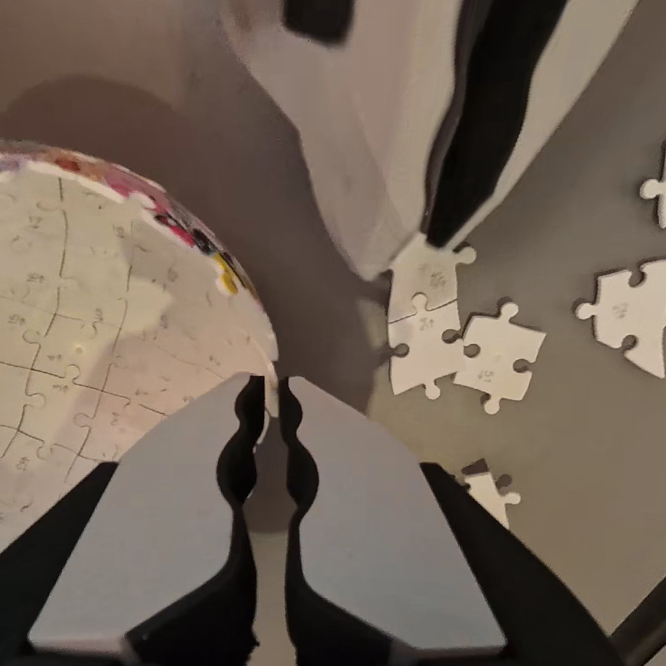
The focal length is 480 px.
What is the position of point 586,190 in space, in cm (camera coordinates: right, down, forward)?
(8.1, -4.3, 18.3)

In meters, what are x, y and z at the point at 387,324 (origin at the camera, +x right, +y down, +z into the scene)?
(0.019, 0.000, 0.191)

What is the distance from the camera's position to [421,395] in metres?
0.197

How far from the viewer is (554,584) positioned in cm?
7.0

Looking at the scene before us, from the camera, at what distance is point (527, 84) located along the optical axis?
0.109 metres

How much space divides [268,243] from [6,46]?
0.367ft

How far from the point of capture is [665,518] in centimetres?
20.4

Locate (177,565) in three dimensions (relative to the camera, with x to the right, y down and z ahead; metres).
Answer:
(-0.024, 0.035, 0.065)

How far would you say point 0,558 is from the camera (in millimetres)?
62

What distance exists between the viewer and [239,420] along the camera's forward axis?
102mm

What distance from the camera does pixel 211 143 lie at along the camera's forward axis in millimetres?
181

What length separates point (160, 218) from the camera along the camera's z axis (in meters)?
0.110

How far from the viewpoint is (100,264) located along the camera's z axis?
0.170 meters
